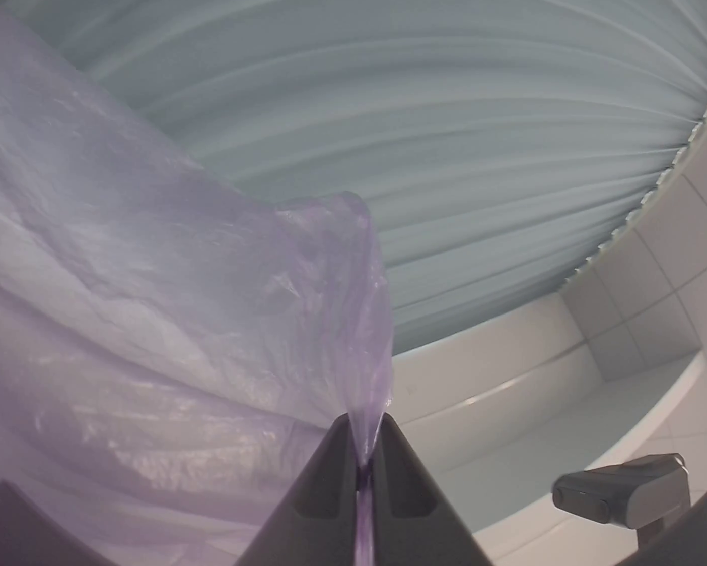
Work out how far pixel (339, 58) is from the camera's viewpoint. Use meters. approximately 0.356 meters
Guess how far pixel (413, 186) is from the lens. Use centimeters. approximately 63.8 centimeters
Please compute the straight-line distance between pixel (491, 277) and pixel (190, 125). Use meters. approximately 1.430 meters
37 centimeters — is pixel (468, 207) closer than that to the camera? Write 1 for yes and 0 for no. 0
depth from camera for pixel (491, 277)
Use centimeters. approximately 131.8 centimeters
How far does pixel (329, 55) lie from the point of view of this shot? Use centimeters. approximately 35.2 centimeters
